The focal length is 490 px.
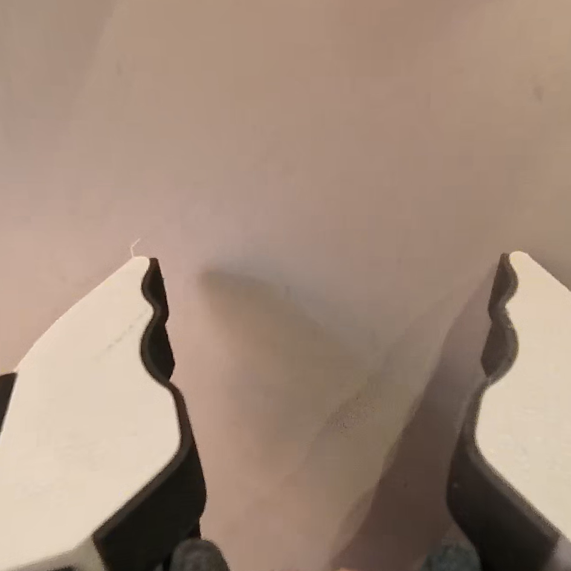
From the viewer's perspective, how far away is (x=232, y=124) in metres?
0.16

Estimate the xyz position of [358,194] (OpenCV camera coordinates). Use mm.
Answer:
(23, -28, 147)

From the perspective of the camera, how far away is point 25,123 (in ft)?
0.58

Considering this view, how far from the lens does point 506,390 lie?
0.08 m

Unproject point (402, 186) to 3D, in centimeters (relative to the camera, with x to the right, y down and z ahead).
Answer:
(3.6, -3.0, 14.4)

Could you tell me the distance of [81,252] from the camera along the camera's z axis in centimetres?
16.9

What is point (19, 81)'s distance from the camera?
0.18 metres

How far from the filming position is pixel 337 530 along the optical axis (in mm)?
144

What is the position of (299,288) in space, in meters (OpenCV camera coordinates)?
(0.005, 0.001, 0.151)

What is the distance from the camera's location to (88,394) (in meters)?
0.08

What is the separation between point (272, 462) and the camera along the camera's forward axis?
15.0cm

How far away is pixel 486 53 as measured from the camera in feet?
0.46
